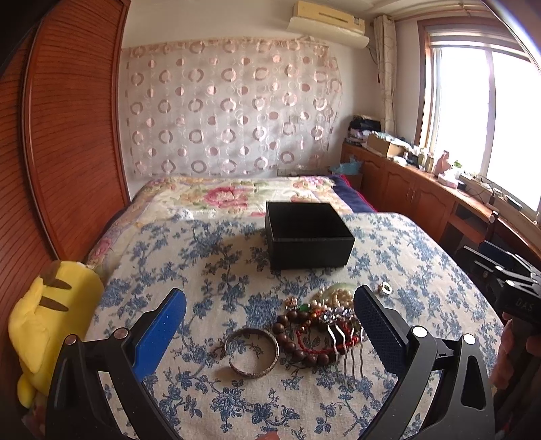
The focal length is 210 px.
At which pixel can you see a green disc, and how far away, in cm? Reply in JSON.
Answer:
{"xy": [338, 296], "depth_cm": 26.4}

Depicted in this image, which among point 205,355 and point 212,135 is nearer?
point 205,355

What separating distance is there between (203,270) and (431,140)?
2.274 metres

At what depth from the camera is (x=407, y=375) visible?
0.133 ft

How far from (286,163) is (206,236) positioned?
1962 mm

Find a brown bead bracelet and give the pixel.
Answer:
(298,335)

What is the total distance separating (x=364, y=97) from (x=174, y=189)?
223.8cm

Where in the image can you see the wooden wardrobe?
(68,135)

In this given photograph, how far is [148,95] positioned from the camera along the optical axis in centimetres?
146.9

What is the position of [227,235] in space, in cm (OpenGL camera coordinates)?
(-8.2, -1.0, -39.1)

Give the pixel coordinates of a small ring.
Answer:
(384, 288)

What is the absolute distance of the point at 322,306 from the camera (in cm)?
23.8

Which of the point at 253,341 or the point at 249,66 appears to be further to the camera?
the point at 249,66

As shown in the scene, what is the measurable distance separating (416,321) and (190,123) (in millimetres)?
2169

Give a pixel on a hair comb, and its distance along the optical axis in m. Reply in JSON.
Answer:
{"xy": [339, 317], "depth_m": 0.216}

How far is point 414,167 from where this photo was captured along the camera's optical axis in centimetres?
138.7

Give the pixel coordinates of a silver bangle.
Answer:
(253, 352)

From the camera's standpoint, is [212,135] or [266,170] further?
[266,170]

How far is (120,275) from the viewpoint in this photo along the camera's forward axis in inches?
10.76

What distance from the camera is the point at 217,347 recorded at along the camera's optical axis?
20.2 centimetres

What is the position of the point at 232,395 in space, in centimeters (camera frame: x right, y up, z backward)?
(-3.7, -16.3, -15.5)

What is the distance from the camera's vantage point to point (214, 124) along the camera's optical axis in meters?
1.809

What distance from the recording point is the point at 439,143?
139.6cm
